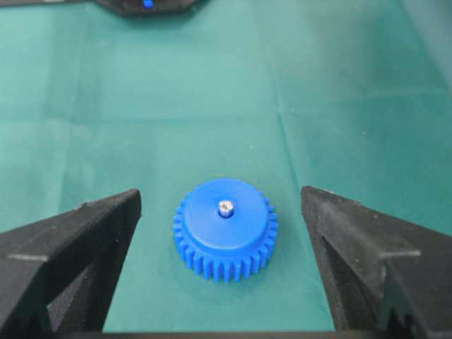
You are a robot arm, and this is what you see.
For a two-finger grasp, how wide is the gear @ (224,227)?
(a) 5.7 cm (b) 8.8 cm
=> (b)
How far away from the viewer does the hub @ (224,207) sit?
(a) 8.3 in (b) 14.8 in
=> (b)
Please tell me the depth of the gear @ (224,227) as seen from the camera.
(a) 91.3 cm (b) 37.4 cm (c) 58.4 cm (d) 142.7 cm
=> (b)
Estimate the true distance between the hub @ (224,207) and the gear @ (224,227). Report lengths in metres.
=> 0.016 m
